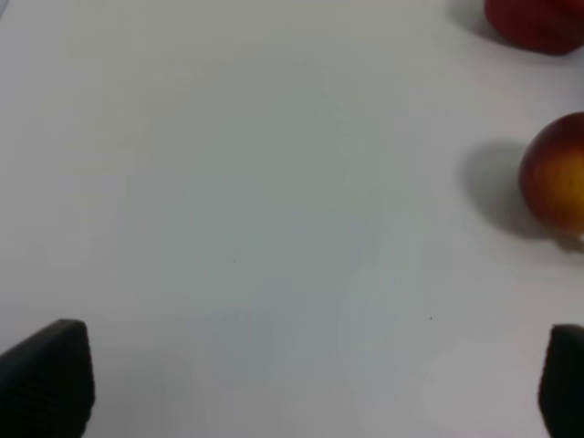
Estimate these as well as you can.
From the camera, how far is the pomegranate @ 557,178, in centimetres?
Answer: It's about 35.4 centimetres away.
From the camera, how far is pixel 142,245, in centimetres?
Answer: It's about 38.3 centimetres away.
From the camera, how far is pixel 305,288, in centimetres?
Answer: It's about 36.7 centimetres away.
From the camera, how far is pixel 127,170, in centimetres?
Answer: It's about 41.7 centimetres away.
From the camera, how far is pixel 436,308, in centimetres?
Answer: It's about 36.1 centimetres away.
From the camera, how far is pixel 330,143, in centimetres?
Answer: It's about 43.3 centimetres away.
